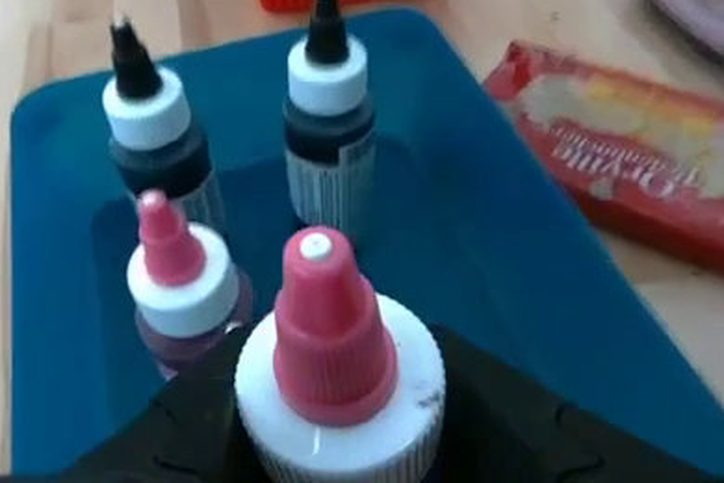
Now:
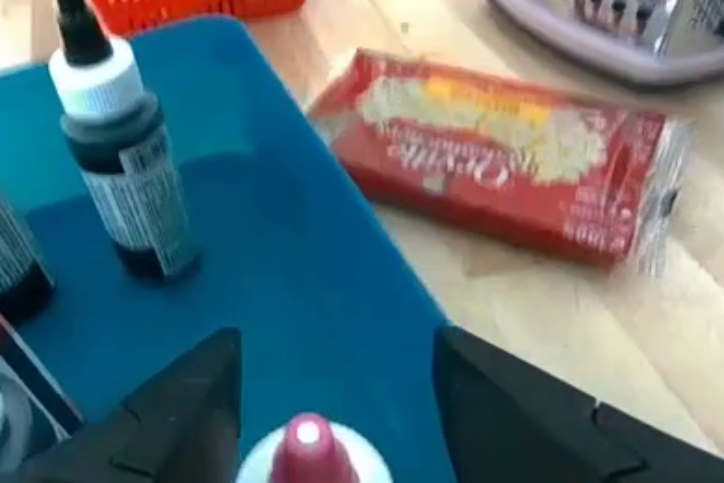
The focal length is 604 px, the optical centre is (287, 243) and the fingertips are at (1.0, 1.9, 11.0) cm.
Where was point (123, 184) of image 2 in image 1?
[332, 173]
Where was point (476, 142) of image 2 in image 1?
[640, 150]
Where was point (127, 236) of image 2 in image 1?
[318, 218]
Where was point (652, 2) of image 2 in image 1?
out of view
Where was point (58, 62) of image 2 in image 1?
[297, 57]
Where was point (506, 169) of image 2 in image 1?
[672, 181]
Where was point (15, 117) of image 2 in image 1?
[217, 89]
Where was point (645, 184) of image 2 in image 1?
out of view
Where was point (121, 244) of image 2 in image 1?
[306, 220]
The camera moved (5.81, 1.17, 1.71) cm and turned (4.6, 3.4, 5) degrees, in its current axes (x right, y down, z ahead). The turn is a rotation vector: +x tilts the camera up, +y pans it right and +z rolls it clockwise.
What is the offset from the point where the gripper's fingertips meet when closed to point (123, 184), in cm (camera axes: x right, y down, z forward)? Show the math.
Same point in image 1: (332, 173)
Lens distortion: small
Without the rotation = (332, 173) rotated by (-4.6, -3.4, -5) degrees = (292, 220)
Shift in x = 292 - 123 = 169 px
Pixels from centre = 292 - 287 = 5 px
Depth = (focal length × move right - pixels from centre × move ahead) / shift = (604 × 5.81 - 5 × 1.71) / 169 = (3509.24 - 8.55) / 169 = 3500.69 / 169 = 20.7 cm
Right of the camera = (x - centre x) × depth / focal length = (123 - 287) × 20.7 / 604 = -5.6 cm
Down from the camera = (y - centre y) × depth / focal length = (184 - 243) × 20.7 / 604 = -2.0 cm
Offset = (right, down, depth) - fingertips = (-5.6, -2.0, 20.7) - (1.0, 1.9, 11.0) = (-6.6, -3.9, 9.7) cm
Is that point where the fingertips would close? no
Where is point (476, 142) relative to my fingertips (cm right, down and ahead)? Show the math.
Same point in image 1: (640, 150)
Lens distortion: small
Without the rotation = (640, 150) rotated by (-4.6, -3.4, -5) degrees = (583, 174)
Shift in x = 583 - 476 = 107 px
Pixels from centre = 583 - 287 = 296 px
Depth = (focal length × move right - pixels from centre × move ahead) / shift = (604 × 5.81 - 296 × 1.71) / 107 = (3509.24 - 506.16) / 107 = 3003.08 / 107 = 28.1 cm
Right of the camera = (x - centre x) × depth / focal length = (476 - 287) × 28.1 / 604 = 8.8 cm
Down from the camera = (y - centre y) × depth / focal length = (142 - 243) × 28.1 / 604 = -4.7 cm
Offset = (right, down, depth) - fingertips = (8.8, -4.7, 28.1) - (1.0, 1.9, 11.0) = (7.8, -6.6, 17.1) cm
Is that point where the fingertips would close? no
